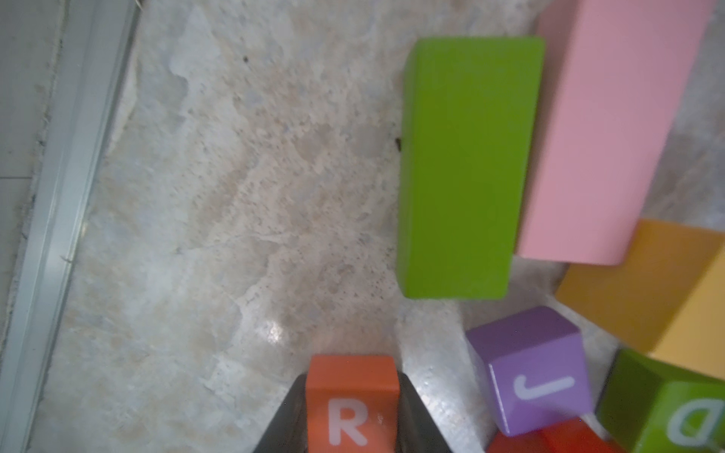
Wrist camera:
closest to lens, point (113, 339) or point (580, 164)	point (580, 164)
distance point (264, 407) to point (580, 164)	12.7 centimeters
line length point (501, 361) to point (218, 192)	10.1 centimeters
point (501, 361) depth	7.7 centimeters
